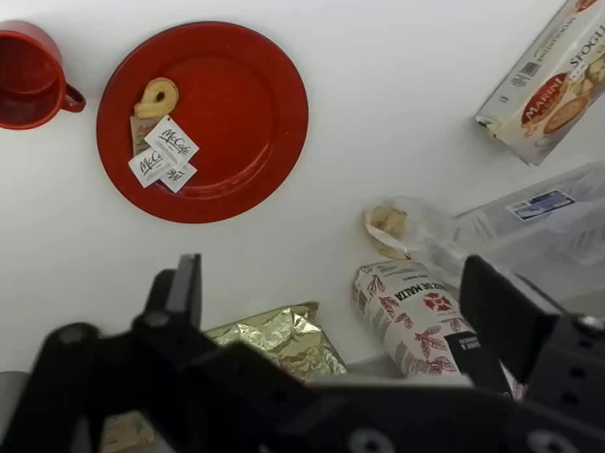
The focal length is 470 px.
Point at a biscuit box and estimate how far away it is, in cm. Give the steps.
Pixel: (562, 86)
Edges: (537, 36), (602, 93)
Size in pixels = √((602 - 537)² + (93 - 36)²) = 86 px
Actual size ≈ 10.3 cm
Depth = focal length × actual size / size in pixels = 470 × 10.3 / 86 = 56.3 cm
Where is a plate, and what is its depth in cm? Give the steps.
Pixel: (240, 111)
Edges: (96, 122), (307, 122)
Size in pixels = 307 - 96 = 211 px
Actual size ≈ 24.9 cm
Depth = focal length × actual size / size in pixels = 470 × 24.9 / 211 = 55.5 cm
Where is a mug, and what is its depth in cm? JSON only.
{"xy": [13, 79], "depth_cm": 48.3}
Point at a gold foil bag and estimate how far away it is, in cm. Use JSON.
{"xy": [281, 341], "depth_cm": 75.0}
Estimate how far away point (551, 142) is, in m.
0.600
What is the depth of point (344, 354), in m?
0.875
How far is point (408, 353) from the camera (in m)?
0.617
